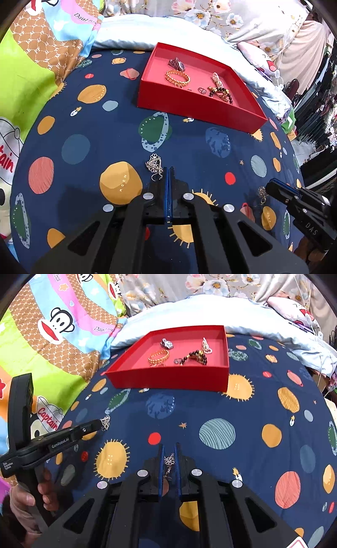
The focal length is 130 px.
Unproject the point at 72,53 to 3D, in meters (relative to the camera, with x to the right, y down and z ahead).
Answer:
(-0.229, -0.200, 0.197)

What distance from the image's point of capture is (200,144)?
0.604 ft

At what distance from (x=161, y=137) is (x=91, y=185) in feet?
0.35

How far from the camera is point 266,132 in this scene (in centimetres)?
27.1

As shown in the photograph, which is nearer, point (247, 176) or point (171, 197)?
point (171, 197)

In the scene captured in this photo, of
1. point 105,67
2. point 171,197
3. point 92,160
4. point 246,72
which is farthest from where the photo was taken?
point 246,72

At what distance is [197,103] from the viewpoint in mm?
180

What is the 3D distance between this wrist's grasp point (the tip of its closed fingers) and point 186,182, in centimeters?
3.2

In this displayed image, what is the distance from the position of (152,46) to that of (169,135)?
12.01 inches

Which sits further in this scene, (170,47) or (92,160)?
(170,47)

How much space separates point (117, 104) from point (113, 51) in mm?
250

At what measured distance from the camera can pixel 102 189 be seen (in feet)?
0.37

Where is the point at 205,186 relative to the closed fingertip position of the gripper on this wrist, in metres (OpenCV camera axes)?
(0.046, 0.026, 0.018)

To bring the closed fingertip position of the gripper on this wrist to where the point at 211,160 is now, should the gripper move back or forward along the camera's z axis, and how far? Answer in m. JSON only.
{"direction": "forward", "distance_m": 0.042}

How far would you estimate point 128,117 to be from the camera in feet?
0.57

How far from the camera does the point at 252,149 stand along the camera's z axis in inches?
8.39

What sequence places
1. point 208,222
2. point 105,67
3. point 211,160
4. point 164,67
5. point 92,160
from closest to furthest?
point 208,222, point 92,160, point 211,160, point 105,67, point 164,67

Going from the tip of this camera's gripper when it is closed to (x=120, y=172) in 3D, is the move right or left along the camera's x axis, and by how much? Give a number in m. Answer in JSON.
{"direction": "left", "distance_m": 0.052}

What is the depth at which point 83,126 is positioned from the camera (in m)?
0.15

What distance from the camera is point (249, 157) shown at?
19.9 centimetres

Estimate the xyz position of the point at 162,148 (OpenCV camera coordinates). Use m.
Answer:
(-0.007, 0.014, 0.163)

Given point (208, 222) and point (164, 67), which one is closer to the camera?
point (208, 222)

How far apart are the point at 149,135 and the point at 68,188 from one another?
0.12m

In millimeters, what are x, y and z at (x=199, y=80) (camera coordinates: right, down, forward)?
(79, -145, 303)

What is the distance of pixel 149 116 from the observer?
18.7 cm

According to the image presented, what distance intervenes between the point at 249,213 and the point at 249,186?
4.4 centimetres

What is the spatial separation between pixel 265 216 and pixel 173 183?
187 millimetres
